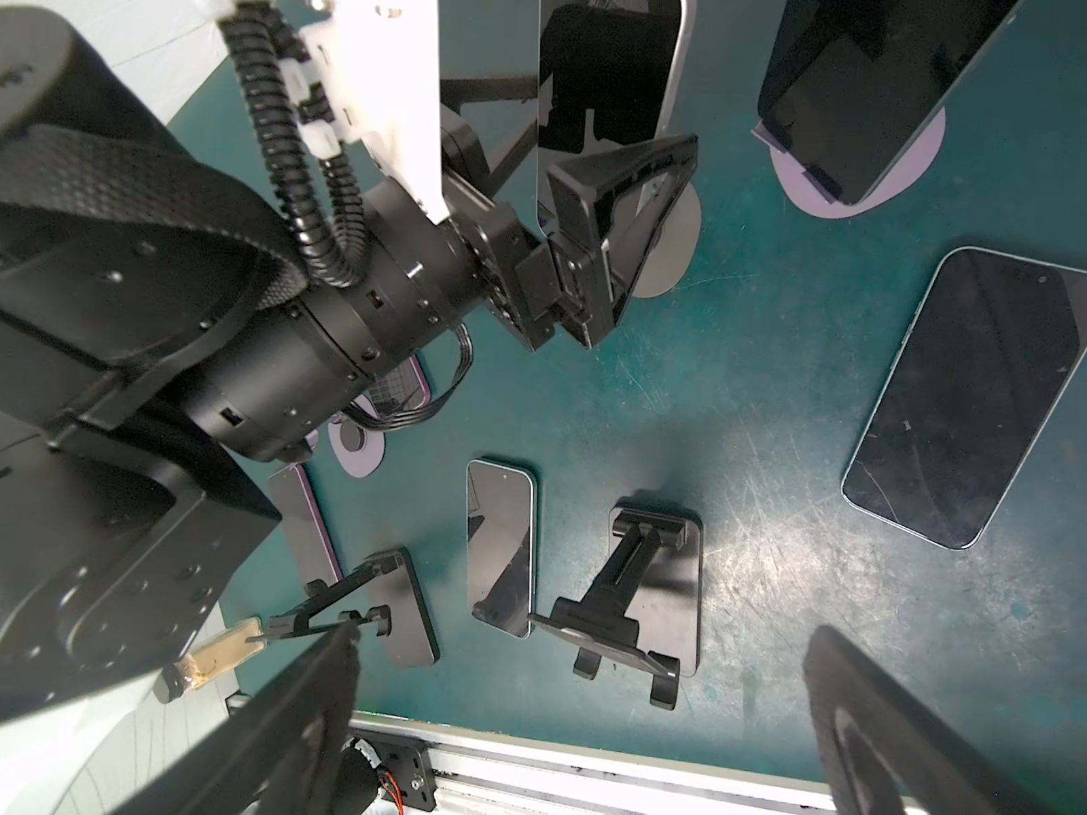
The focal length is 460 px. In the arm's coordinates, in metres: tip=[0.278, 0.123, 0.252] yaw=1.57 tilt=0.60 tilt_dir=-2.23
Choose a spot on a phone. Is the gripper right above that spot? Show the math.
Phone: pixel (1009, 318)
Where the gripper would land: (749, 441)
Offset right in the picture ≈ 0.125 m
Offset up in the picture ≈ 0.074 m
Picture right, in the arm's axes = (cos(yaw), sin(yaw)) = (cos(1.57), sin(1.57)) = (0.001, 1.000)
Picture up, in the arm's axes = (-sin(yaw), cos(yaw)) = (-1.000, 0.001)
Move = offset right × picture right + offset up × picture up = 0.125 × (0.001, 1.000) + 0.074 × (-1.000, 0.001) = (-0.074, 0.125) m
Goal = tip + move = (0.278, 0.123) + (-0.074, 0.125) = (0.204, 0.248) m
Length of the move = √((-0.074)² + 0.125²) = 0.145 m
Lined up (within 0.02 m)? 0.145 ≥ 0.02, so no
